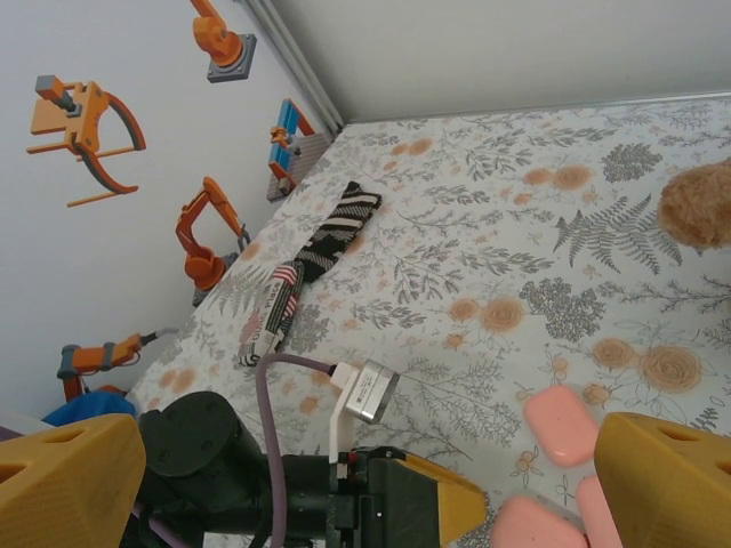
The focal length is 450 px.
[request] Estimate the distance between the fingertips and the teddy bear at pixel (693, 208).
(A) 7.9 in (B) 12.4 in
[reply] B
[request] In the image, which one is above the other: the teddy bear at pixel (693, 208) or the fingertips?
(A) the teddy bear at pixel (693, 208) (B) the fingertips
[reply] A
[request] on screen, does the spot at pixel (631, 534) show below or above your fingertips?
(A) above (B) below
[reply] B
